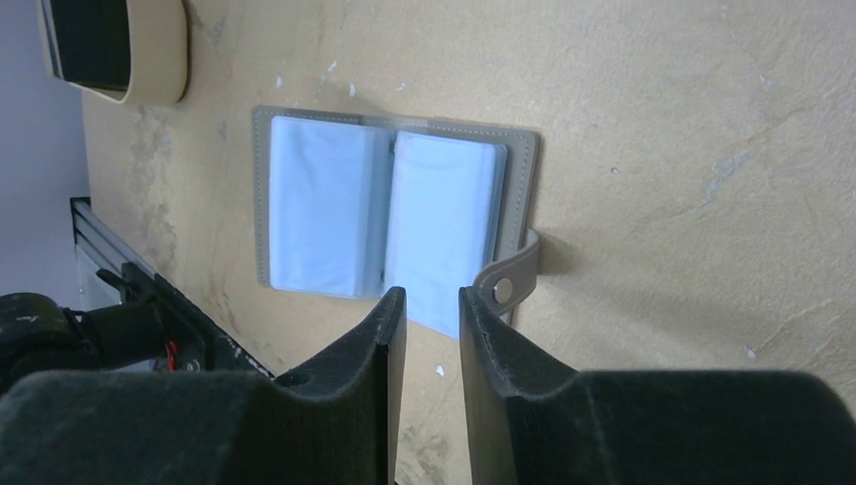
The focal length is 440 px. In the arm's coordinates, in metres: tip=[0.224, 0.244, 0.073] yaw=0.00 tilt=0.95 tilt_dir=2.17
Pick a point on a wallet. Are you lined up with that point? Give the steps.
Wallet: pixel (394, 192)
Where the gripper would land if lowered straight down: (521, 265)
Gap right in the image ≈ -0.064 m
Gap up in the image ≈ 0.032 m
Image right, in the arm's axes = (cos(yaw), sin(yaw)) = (cos(0.00), sin(0.00)) = (1.000, 0.000)
Image up, in the arm's axes = (-sin(yaw), cos(yaw)) = (0.000, 1.000)
Move = gap right × image right + gap up × image up = -0.064 × (1.000, 0.000) + 0.032 × (0.000, 1.000) = (-0.064, 0.032) m
New position = tip + move = (0.224, 0.244) + (-0.064, 0.032) = (0.160, 0.276) m
Distance to move = √((-0.064)² + 0.032²) = 0.072 m
Lined up (within 0.02 m)? 0.072 ≥ 0.02, so no
